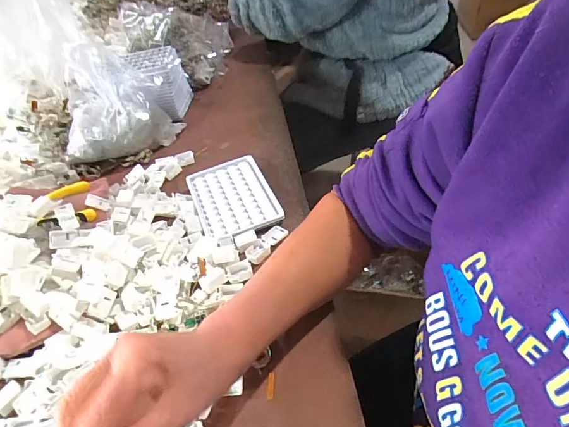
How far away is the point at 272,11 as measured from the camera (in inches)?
30.67

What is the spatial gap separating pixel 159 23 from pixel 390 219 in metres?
0.577

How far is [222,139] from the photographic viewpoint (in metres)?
0.616

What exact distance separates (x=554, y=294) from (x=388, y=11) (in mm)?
793

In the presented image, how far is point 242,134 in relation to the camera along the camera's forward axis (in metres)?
0.603

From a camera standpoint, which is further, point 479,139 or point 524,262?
point 479,139

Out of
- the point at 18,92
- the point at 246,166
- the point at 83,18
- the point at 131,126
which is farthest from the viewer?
the point at 83,18

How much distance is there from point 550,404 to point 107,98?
1.959 feet

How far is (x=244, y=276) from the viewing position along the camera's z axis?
1.355 ft

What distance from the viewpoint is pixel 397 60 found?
0.891m

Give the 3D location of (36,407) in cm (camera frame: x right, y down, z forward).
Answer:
(-21.8, 17.0, 33.7)

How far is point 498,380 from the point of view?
0.228m

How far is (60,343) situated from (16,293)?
64 millimetres

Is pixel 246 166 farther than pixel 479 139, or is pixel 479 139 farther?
pixel 246 166

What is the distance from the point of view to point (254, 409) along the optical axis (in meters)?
0.318

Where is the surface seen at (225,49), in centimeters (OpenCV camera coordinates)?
(-12.2, -33.6, 80.6)

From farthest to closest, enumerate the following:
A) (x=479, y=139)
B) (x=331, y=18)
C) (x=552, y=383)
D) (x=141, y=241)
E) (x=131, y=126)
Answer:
(x=331, y=18)
(x=131, y=126)
(x=141, y=241)
(x=479, y=139)
(x=552, y=383)

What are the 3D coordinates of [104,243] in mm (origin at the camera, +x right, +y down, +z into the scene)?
(-191, 31, 410)

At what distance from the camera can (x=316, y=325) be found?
0.362 meters

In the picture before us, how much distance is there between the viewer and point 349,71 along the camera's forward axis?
914mm

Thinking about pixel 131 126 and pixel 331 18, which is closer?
pixel 131 126

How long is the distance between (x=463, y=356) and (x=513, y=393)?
0.164 ft

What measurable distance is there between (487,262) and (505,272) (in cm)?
1.7
